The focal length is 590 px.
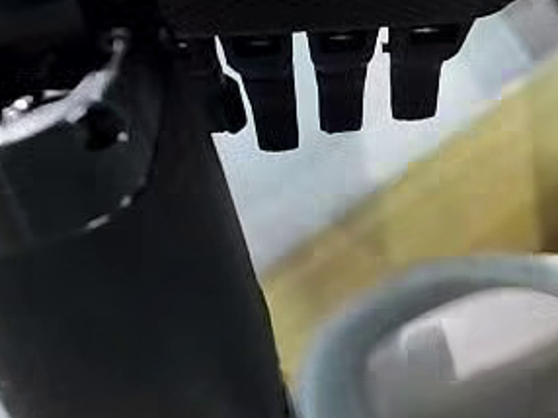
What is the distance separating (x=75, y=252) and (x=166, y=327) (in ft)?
0.059

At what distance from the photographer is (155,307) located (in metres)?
0.077

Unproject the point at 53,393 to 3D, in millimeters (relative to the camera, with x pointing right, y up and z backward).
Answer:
(-31, -25, -82)

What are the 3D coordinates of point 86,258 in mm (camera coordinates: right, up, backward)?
(-23, -6, -70)

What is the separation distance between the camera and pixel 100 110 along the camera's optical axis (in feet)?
0.202

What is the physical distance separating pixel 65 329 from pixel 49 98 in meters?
0.029

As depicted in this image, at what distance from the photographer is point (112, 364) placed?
0.080 metres

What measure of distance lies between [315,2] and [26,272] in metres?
0.048

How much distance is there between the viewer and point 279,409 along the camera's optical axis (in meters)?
0.110

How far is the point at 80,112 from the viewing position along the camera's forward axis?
0.199 feet

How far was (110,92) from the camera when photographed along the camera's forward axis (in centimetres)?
6.2

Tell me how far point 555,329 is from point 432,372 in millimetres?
34

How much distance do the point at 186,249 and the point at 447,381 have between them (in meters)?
0.111

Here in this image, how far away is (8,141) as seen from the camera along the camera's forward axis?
6.0 centimetres

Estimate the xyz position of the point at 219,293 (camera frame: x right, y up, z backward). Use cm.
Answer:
(-0.8, -1.2, -8.5)

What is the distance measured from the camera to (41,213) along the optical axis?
6.5 centimetres

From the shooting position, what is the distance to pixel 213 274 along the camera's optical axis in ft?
0.271
